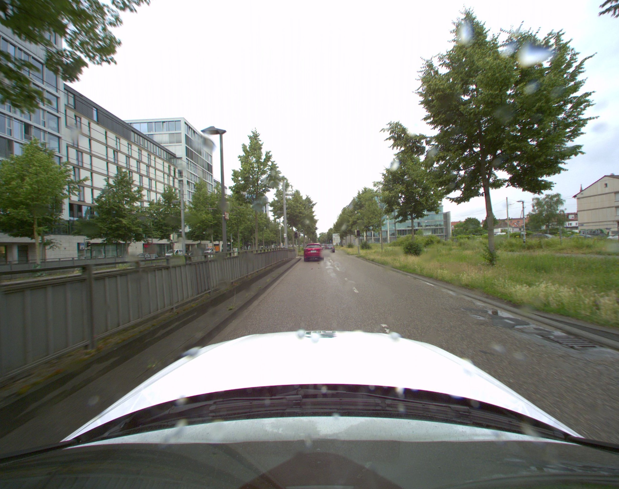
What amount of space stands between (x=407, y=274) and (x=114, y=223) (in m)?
36.8

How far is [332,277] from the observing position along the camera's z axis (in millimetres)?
10492

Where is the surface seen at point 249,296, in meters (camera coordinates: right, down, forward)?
(-1.75, 1.43, 6.29)

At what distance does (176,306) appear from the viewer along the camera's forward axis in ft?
13.3

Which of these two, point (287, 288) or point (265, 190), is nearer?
point (287, 288)

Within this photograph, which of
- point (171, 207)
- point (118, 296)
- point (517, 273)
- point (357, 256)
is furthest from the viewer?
point (171, 207)

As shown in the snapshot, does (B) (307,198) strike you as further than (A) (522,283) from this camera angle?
Yes

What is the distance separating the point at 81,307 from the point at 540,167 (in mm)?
14702

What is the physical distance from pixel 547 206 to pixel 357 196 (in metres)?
56.1

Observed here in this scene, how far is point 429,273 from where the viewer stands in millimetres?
9895

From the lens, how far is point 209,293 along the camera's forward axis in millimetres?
5370

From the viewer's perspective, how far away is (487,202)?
11.5m

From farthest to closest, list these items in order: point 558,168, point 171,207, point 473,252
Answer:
point 171,207
point 473,252
point 558,168

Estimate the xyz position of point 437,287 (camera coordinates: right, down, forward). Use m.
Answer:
(4.18, 1.48, 7.83)

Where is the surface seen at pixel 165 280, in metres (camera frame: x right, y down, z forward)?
(-2.46, 0.62, 3.85)

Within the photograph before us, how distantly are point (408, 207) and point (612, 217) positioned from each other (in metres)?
56.1

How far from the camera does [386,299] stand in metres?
6.31

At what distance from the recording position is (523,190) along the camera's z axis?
11394mm

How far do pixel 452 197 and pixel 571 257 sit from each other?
612 centimetres

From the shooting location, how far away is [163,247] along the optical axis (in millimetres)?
59229

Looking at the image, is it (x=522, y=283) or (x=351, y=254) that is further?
(x=351, y=254)

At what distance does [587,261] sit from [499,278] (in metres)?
7.88

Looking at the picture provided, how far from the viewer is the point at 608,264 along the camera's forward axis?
31.5ft
